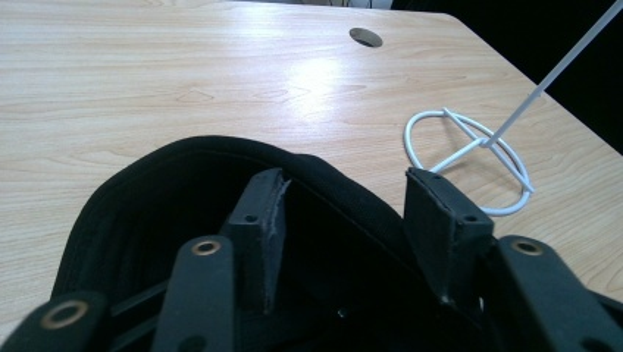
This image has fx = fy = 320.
(1) What is the distance between the camera and the spot at pixel (516, 167) (centimeters)?
Solution: 33.8 cm from the camera.
(2) Depth comparison between the spot at pixel (456, 101) and the spot at pixel (297, 166): which is farther?
Solution: It's the spot at pixel (456, 101).
(3) Range to the spot at pixel (113, 71) (centimeters)?
Solution: Roughly 27.8 cm from the viewpoint.
(4) Distance from the spot at pixel (177, 78) to the spot at pixel (113, 71) (centimeters)?
Solution: About 5.2 cm.
